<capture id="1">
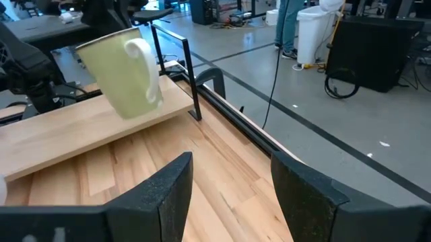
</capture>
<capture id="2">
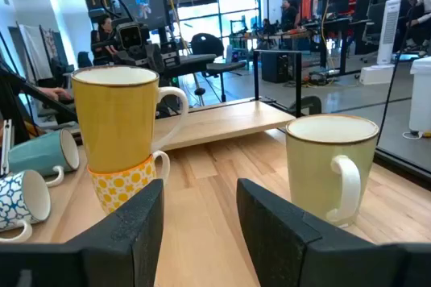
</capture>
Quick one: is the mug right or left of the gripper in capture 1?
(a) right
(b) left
(b)

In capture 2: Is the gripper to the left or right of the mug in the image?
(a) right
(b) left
(b)

